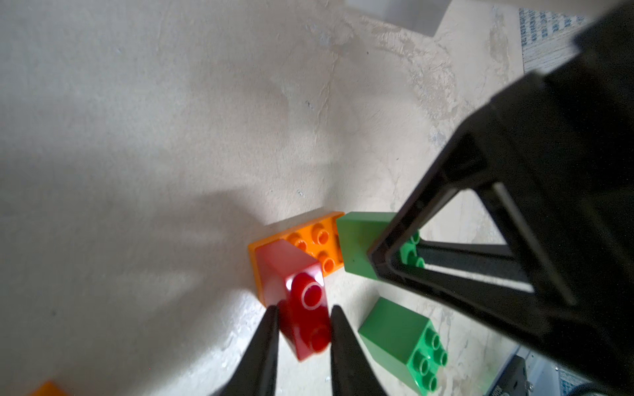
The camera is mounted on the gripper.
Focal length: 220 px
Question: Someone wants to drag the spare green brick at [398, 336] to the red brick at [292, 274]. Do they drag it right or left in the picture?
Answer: left

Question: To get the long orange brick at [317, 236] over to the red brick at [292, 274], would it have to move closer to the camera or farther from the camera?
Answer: closer

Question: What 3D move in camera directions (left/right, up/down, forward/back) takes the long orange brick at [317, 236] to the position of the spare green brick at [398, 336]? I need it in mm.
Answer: 50 millimeters to the right, 60 millimeters down, 10 millimeters forward

